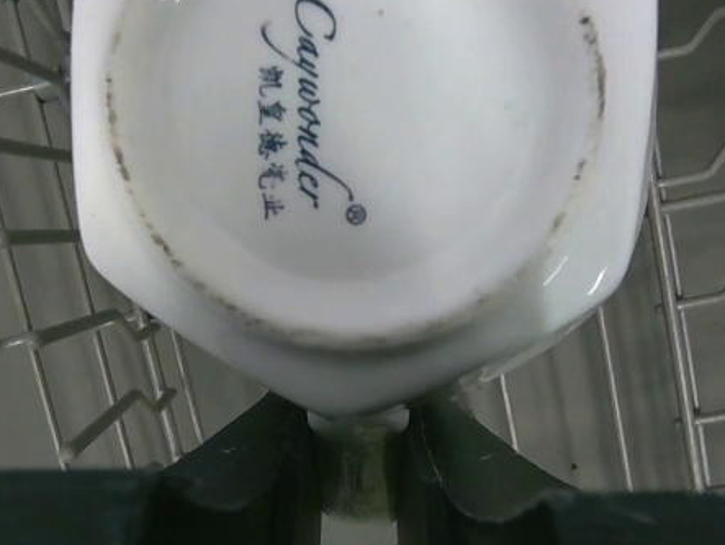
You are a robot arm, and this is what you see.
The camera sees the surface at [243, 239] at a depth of 2.9 inches.
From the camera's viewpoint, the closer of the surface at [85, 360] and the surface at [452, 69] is the surface at [452, 69].
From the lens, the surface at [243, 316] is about 2.8 inches away.
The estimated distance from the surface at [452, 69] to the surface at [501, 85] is 0.2 inches.
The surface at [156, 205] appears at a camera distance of 2.8 inches.
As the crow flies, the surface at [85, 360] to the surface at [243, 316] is 8.7 inches.
